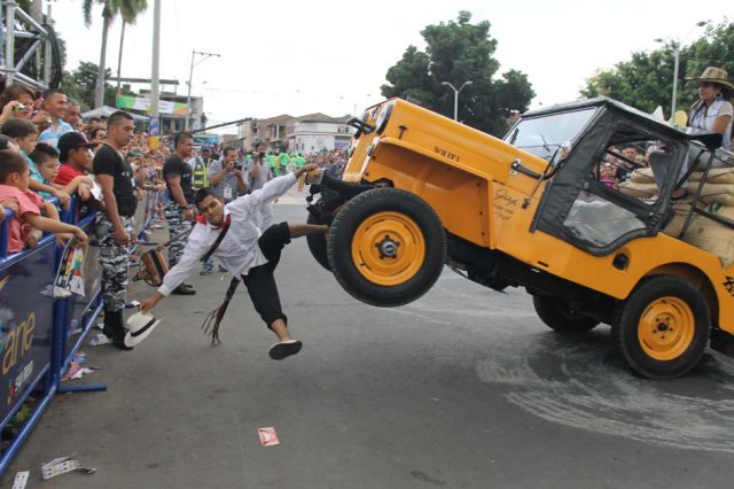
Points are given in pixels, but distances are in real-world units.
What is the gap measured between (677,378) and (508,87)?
44413 millimetres

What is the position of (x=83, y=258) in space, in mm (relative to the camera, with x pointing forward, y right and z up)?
(4410, -2132, -108)

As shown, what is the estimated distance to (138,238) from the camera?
33.4ft

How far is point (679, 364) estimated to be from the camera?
4922mm

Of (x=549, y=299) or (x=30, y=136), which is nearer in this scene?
(x=30, y=136)

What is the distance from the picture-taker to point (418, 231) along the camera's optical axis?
415 cm

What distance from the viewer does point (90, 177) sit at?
5.02 m

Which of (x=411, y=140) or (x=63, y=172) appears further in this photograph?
(x=63, y=172)

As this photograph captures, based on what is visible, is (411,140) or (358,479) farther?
(411,140)

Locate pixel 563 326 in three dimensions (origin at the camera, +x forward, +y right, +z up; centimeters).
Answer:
(621, 208, -87)

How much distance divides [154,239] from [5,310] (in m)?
9.53

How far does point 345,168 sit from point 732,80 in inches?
1321

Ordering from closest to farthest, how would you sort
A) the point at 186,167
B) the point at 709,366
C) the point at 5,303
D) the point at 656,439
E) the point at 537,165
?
the point at 5,303 < the point at 656,439 < the point at 537,165 < the point at 709,366 < the point at 186,167

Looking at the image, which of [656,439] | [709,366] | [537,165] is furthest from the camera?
[709,366]

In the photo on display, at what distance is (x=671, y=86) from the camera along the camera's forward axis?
36.5 meters

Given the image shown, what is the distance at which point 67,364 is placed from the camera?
172 inches

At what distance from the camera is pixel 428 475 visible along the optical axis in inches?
127

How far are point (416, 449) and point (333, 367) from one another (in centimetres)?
151

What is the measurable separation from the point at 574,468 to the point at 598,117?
263cm

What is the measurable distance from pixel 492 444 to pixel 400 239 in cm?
148

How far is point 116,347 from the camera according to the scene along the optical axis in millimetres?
5254

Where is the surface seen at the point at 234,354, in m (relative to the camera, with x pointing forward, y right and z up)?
(5.13, -1.16, -0.96)

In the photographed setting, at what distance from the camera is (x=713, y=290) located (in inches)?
197
